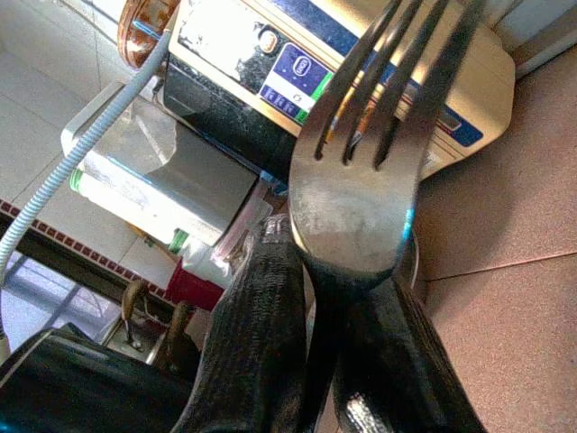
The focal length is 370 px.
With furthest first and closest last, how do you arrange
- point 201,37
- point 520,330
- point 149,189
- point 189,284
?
point 189,284 → point 149,189 → point 201,37 → point 520,330

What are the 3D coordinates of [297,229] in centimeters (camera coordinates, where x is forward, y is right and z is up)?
(6.7, 0.2, -0.3)

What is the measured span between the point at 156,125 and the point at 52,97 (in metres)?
0.601

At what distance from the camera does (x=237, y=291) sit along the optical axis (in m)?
0.064

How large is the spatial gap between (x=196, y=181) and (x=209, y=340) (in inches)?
15.02

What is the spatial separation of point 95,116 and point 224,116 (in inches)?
6.07

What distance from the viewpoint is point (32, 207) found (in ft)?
1.231

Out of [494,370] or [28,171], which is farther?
[28,171]

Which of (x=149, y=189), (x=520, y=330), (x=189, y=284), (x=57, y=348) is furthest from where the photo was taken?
(x=189, y=284)

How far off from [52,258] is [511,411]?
86.4 centimetres

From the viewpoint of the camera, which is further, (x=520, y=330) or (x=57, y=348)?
(x=57, y=348)

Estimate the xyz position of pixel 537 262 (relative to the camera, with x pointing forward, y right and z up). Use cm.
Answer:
(21.3, 15.0, -3.1)

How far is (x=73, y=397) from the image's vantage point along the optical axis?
0.336 metres

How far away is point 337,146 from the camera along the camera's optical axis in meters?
0.071

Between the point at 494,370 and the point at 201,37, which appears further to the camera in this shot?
the point at 201,37

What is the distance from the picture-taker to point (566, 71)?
11.21 inches

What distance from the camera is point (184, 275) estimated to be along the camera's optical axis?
25.32 inches

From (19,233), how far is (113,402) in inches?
7.88

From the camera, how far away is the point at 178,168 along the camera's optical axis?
1.388 ft

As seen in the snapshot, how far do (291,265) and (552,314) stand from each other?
19.1cm

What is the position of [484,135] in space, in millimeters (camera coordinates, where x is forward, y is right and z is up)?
(281, 155, 59)

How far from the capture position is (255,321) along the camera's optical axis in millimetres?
58

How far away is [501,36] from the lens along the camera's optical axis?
362 mm
